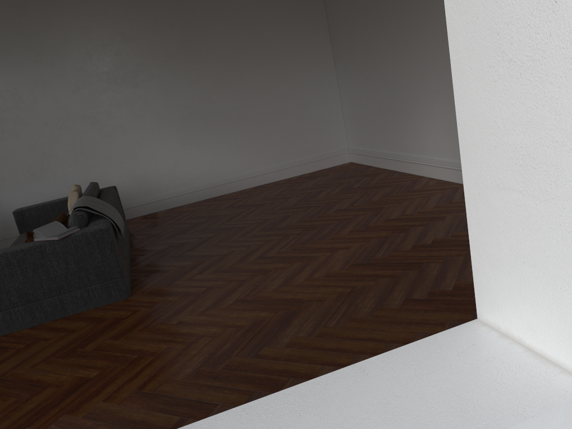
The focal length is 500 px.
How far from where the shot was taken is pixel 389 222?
476 centimetres

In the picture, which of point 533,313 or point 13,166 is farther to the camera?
point 13,166

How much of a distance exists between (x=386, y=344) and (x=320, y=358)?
364 mm

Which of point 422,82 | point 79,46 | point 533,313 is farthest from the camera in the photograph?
point 79,46

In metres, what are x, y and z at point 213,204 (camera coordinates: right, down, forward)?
(-1.07, -0.30, 7.24)

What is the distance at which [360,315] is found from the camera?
121 inches

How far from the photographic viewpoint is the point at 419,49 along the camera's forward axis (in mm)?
5689

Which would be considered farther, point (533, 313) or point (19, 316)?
point (19, 316)

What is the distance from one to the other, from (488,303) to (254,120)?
7.04 meters

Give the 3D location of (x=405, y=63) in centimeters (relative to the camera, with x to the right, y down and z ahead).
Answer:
(146, -197, 605)

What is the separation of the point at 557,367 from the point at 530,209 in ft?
0.93

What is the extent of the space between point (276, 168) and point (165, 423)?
5.92m

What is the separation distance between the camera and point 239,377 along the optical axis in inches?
105

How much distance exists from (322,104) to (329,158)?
0.89 metres

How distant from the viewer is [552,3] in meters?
0.69

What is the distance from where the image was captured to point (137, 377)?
114 inches

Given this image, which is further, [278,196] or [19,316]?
[278,196]

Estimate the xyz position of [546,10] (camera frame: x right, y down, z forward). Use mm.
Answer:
(367, -304, 699)

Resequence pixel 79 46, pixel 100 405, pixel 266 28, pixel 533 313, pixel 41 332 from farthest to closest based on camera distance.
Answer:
pixel 266 28 > pixel 79 46 > pixel 41 332 > pixel 100 405 > pixel 533 313

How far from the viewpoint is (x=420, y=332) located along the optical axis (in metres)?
2.74

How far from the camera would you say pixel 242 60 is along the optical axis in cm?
752

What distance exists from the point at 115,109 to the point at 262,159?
2298 mm

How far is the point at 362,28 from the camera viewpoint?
681cm
